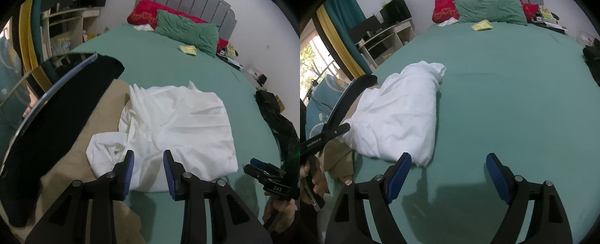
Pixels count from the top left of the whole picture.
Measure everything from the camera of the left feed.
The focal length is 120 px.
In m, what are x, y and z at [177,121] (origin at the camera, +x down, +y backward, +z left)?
(-0.003, -0.169, -0.043)

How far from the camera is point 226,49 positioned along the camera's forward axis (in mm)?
874

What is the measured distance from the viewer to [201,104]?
189 mm

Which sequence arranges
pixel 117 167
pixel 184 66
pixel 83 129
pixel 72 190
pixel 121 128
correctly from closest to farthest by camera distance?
pixel 72 190
pixel 117 167
pixel 83 129
pixel 121 128
pixel 184 66

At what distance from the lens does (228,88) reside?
43.8cm

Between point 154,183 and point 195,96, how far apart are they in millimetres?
163

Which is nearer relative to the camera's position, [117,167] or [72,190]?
[72,190]

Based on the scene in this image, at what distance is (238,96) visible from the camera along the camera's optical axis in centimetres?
41.9

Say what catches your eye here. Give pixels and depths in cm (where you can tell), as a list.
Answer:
- tan garment (71,159): 9.0 cm
- green bed sheet (158,61): 38.5 cm
- black garment (56,112): 9.0 cm
- white garment (178,122): 16.9 cm
- dark bag (277,120)
- yellow packet (188,50): 56.4 cm

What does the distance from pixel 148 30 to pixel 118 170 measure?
1.139 meters

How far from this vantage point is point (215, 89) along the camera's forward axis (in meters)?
0.372

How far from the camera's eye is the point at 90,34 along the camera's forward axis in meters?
1.086

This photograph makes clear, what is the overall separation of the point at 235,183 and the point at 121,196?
24.7 centimetres

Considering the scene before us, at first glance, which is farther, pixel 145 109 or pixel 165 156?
pixel 145 109

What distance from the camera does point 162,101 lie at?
0.615ft

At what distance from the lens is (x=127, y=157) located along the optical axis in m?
0.100

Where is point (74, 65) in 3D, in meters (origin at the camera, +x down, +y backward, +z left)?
(-0.078, -0.120, 0.101)

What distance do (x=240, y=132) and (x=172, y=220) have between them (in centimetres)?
30.6
